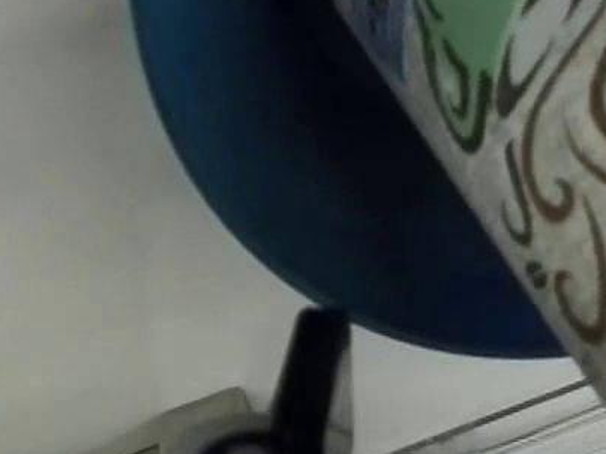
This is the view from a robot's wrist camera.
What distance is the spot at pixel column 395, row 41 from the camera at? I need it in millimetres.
191 mm.
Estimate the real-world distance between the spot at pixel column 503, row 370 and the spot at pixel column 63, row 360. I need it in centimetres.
12.6 cm.
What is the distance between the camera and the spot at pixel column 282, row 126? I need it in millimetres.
232 mm.
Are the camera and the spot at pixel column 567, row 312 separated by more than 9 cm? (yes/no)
Yes.
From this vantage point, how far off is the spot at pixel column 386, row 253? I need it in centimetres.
23.7 cm.
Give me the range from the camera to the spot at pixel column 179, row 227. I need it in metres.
0.284 m.
